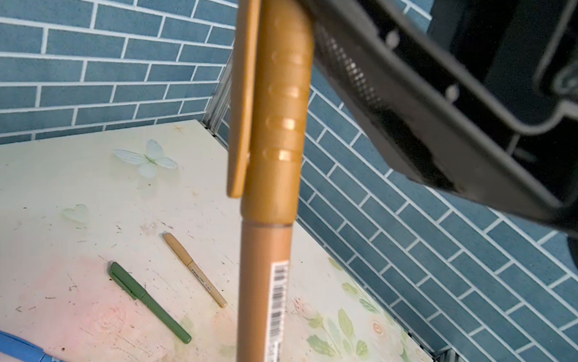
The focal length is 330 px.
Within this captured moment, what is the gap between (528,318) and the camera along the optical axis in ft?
2.096

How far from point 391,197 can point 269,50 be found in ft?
2.214

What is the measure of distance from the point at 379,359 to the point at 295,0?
0.616m

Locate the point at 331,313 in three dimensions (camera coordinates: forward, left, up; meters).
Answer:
(0.585, -0.071, -0.221)

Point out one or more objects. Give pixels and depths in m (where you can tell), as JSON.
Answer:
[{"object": "gold cap", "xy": [281, 83]}, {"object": "gold pen", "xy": [263, 312], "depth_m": 0.070}]

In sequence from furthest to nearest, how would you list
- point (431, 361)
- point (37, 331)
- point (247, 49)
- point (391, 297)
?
point (391, 297) > point (431, 361) > point (37, 331) > point (247, 49)

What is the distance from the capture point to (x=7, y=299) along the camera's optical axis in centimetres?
31.6

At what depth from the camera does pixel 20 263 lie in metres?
0.348

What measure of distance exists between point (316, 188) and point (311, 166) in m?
0.048

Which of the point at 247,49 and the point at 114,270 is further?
the point at 114,270

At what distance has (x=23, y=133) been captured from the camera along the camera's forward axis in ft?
1.547

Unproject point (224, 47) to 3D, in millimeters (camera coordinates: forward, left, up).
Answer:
(733, 149, 271)

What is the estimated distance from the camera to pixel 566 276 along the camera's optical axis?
0.601 meters

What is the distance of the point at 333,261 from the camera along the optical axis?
69.8cm

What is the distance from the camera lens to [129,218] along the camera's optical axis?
0.478m

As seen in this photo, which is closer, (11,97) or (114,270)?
(114,270)

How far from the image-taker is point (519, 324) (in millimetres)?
647

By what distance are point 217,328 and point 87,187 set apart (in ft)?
0.920
